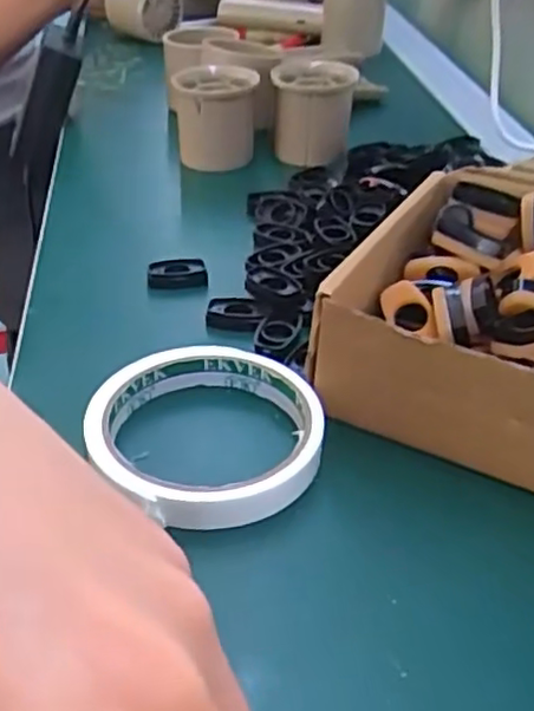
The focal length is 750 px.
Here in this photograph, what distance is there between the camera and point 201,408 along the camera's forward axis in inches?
12.89

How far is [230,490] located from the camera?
259 millimetres

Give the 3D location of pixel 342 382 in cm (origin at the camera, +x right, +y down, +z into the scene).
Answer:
(3.0, 1.1, 30.2)

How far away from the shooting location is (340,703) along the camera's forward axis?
0.21 meters

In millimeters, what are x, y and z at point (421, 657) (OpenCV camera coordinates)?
(47, 93, 225)

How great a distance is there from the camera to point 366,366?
0.951ft

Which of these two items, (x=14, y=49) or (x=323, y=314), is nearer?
(x=323, y=314)

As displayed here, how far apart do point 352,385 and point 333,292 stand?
0.127ft

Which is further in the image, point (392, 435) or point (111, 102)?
point (111, 102)

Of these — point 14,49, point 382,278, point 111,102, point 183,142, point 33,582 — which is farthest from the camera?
point 14,49

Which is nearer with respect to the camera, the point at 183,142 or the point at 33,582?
the point at 33,582

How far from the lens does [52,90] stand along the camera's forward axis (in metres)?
0.56

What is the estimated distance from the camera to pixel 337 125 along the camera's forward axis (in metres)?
0.53

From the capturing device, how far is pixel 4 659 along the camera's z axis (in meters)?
0.09

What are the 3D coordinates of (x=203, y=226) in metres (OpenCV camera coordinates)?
(-0.045, -0.088, 0.529)

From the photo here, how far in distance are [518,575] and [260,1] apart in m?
0.65

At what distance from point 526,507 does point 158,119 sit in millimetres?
460

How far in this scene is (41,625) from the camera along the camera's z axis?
0.321ft

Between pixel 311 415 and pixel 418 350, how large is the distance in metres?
0.05

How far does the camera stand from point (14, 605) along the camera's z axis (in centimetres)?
9.8

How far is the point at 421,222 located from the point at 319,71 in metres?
0.22

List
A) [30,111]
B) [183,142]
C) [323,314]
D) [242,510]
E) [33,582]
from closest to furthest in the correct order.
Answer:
[33,582] → [242,510] → [323,314] → [183,142] → [30,111]

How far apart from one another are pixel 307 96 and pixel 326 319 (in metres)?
0.27
